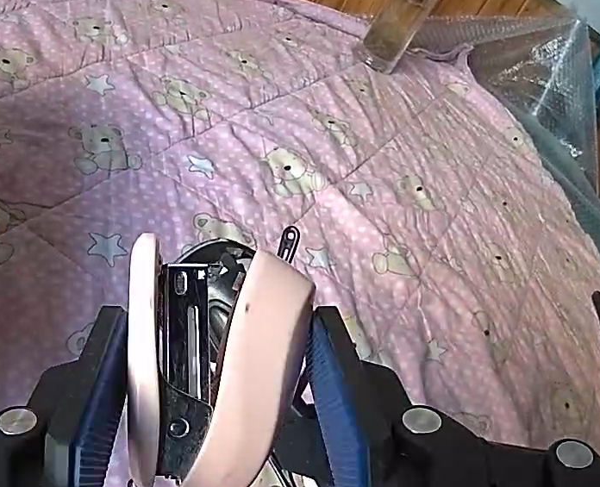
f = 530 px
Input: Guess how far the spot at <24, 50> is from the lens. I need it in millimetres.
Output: 423 millimetres
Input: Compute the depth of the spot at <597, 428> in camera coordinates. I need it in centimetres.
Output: 48.0 centimetres
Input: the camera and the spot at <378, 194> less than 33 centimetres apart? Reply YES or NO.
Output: NO
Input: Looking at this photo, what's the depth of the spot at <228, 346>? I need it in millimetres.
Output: 105 millimetres
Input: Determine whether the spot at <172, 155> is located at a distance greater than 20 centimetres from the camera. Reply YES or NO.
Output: YES
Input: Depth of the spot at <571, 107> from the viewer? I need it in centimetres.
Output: 101.1 centimetres
